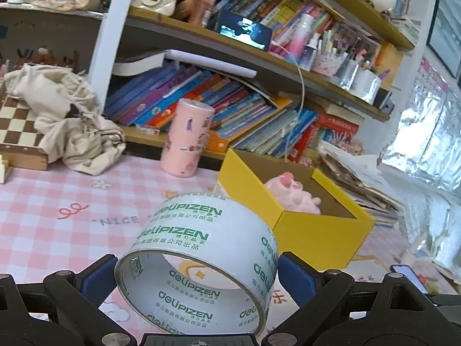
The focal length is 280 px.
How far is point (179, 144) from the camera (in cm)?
60.1
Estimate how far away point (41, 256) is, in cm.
31.0
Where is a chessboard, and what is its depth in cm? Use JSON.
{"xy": [10, 132], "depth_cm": 43.3}
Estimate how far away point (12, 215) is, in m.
0.348
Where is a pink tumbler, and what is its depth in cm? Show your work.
Location: (187, 137)
Edge pixels: (175, 175), (199, 101)
Span in the image = √((199 - 175)² + (175 - 101)²) = 78 px
Physical span ≈ 17.0 cm
Depth = focal length · physical span / span in the image = 280 · 17.0 / 78 = 61.0 cm
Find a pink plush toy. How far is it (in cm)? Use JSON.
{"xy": [289, 192], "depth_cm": 43.1}
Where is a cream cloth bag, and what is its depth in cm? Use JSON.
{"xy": [88, 143], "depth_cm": 51.1}
